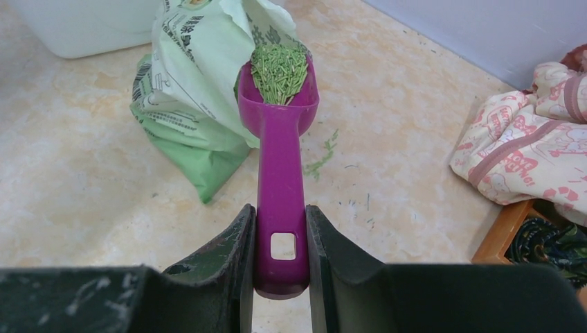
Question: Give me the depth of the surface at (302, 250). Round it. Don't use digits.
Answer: Twelve centimetres.

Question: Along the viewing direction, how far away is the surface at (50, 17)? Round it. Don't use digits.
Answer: Thirty-seven centimetres.

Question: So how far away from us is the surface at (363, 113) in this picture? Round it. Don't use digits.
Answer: Forty-seven centimetres.

